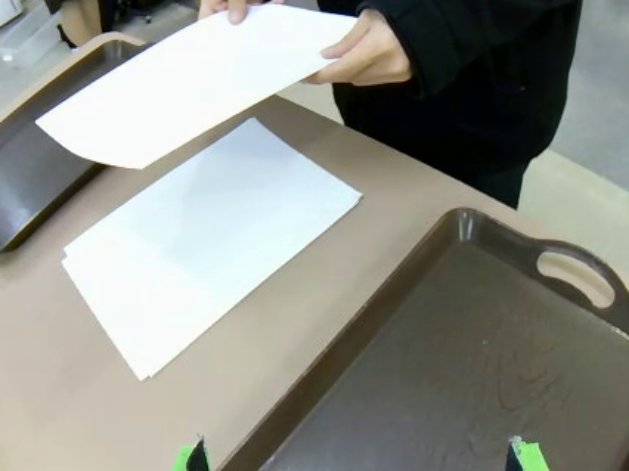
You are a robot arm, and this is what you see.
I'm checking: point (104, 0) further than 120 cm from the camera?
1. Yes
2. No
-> 1
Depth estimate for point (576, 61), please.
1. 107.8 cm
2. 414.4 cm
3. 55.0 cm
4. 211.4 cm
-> 4
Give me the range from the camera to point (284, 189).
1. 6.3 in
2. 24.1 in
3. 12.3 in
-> 2
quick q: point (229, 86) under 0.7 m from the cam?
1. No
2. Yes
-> 2
